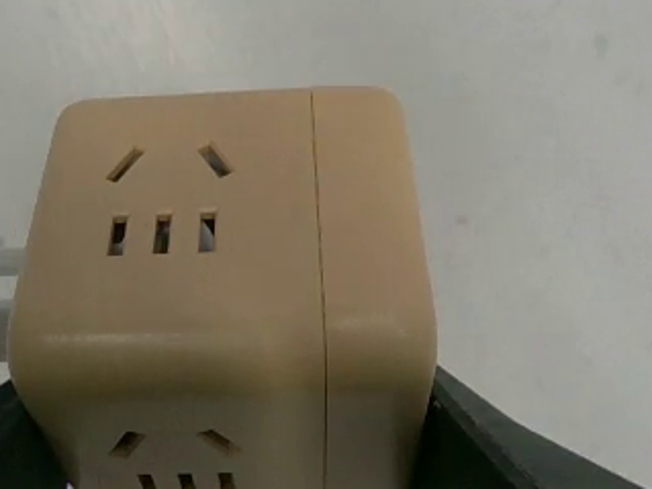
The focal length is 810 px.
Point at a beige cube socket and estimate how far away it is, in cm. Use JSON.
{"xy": [221, 340], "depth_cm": 9.9}
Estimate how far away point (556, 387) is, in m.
0.246
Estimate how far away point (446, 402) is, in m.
0.118
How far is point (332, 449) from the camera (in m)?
0.115
